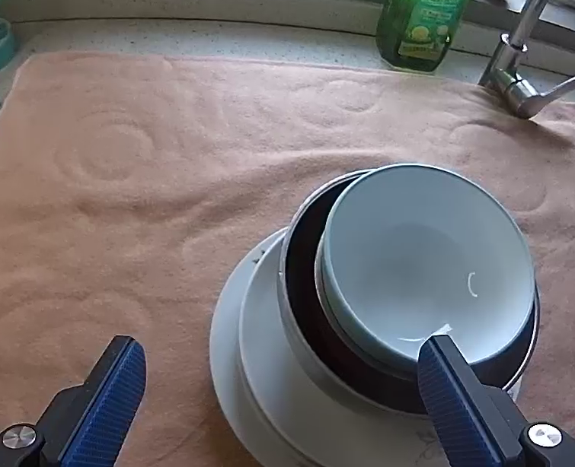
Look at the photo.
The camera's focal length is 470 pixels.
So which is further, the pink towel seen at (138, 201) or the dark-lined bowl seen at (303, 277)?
The pink towel
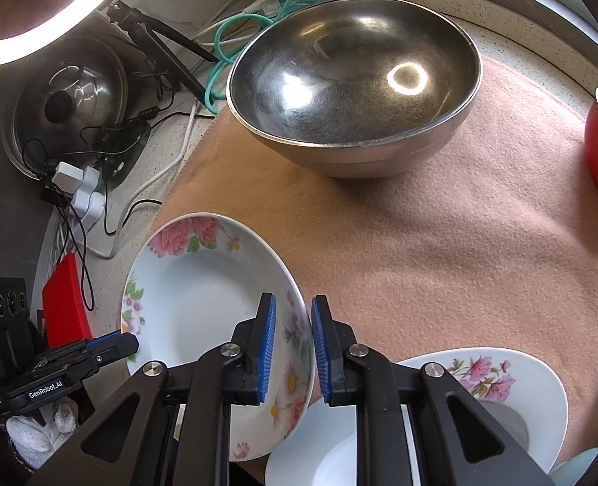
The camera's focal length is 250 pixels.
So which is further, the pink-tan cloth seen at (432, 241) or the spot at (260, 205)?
The spot at (260, 205)
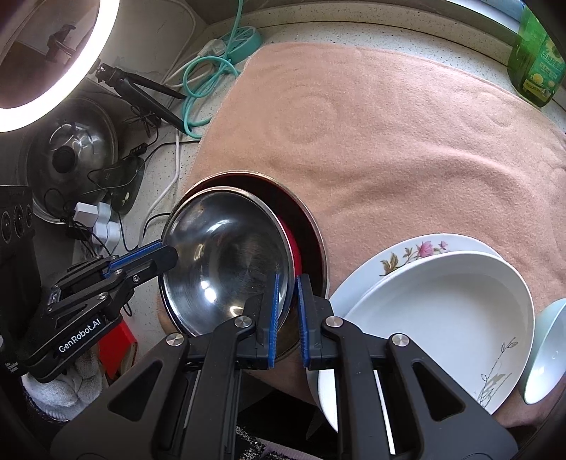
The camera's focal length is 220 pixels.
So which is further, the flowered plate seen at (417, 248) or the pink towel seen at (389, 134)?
The pink towel
